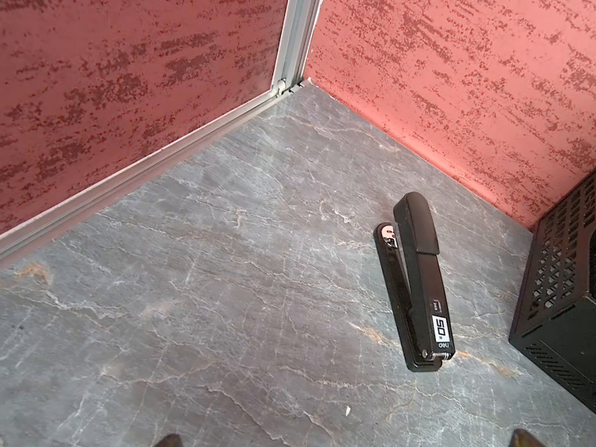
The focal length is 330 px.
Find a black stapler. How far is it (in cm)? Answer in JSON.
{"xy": [408, 245], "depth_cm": 28.9}
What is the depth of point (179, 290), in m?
0.236
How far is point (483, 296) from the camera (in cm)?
35.9
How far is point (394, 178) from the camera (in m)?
0.424
